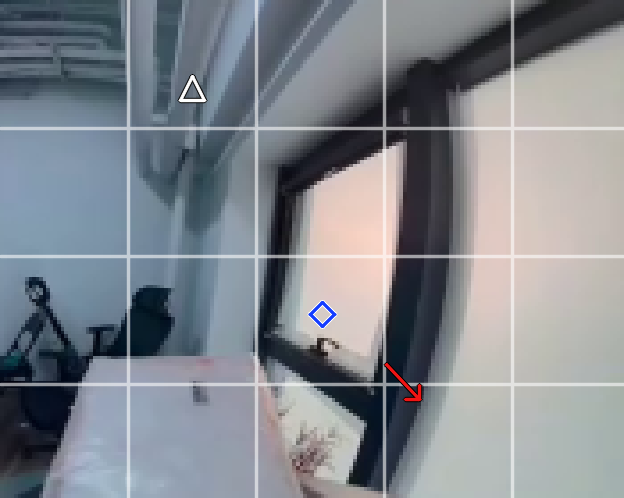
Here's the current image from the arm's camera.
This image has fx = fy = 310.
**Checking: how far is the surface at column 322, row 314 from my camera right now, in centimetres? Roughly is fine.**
127 cm

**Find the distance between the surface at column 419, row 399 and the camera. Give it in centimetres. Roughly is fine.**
74 cm

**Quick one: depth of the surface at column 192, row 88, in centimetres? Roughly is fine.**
123 cm

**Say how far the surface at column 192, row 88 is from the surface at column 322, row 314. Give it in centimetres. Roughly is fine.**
108 cm

